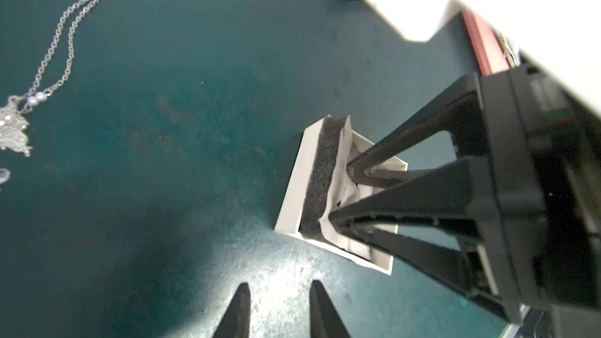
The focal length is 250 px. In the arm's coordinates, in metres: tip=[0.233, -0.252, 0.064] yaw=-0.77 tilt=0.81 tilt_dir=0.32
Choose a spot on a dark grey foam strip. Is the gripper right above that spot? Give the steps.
Dark grey foam strip: pixel (319, 177)
Going straight down, the gripper lands at: (239, 272)
Offset right in the picture ≈ 0.041 m
Offset up in the picture ≈ 0.052 m
Picture right, in the arm's axes = (cos(yaw), sin(yaw)) = (cos(-0.77), sin(-0.77)) = (0.718, -0.696)
Picture up, in the arm's axes = (-sin(yaw), cos(yaw)) = (0.696, 0.718)
Move = offset right × picture right + offset up × picture up = 0.041 × (0.718, -0.696) + 0.052 × (0.696, 0.718) = (0.066, 0.009) m
Target = tip + move = (0.233, -0.252) + (0.066, 0.009) = (0.299, -0.243) m
Distance to move = √(0.066² + 0.009²) = 0.067 m
Lined up (within 0.02 m)? 0.067 ≥ 0.02, so no
